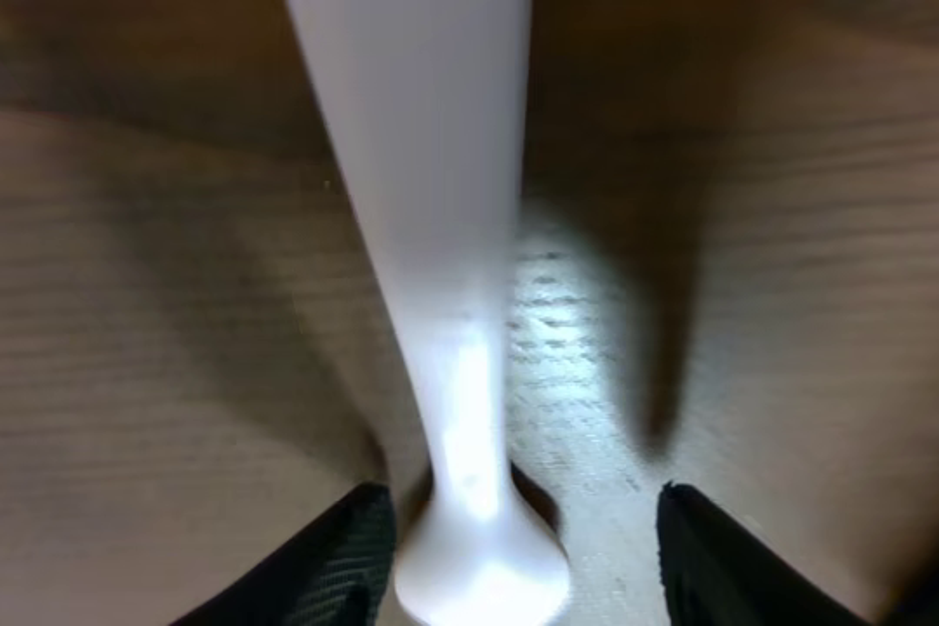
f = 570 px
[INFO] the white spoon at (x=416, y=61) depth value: 5.4 cm.
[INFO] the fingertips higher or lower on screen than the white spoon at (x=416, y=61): Lower.
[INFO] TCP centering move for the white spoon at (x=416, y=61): Left by 0.9 cm; up by 7.0 cm.
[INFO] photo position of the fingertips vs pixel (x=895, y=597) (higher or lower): Higher.
